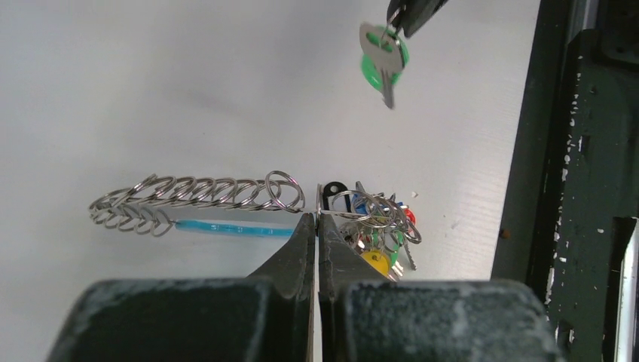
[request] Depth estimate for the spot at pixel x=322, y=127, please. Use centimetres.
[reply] 28.6 centimetres
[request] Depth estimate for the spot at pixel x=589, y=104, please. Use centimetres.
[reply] 27.5 centimetres
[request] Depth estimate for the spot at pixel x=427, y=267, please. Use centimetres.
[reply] 25.0 centimetres
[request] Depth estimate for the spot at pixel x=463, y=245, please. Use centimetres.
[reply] 25.3 centimetres
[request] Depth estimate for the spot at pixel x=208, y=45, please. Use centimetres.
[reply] 31.5 centimetres
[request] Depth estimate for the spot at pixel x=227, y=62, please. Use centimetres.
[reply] 30.9 centimetres
